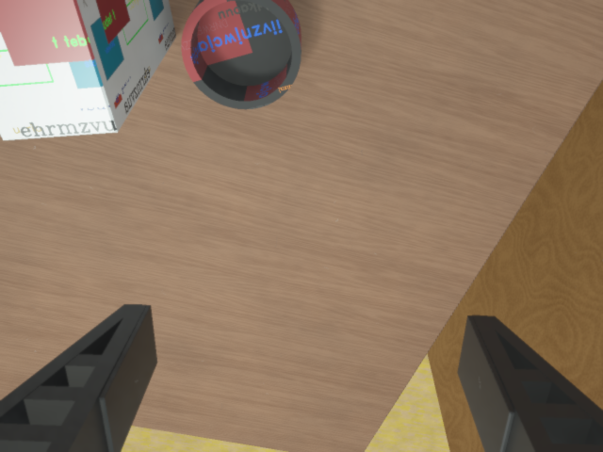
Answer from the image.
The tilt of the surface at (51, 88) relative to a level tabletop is 0 degrees.
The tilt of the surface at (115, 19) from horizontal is 90 degrees.
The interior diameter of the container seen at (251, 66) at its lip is 48 millimeters.
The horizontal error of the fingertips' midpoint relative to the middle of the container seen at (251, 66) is 32 millimeters.
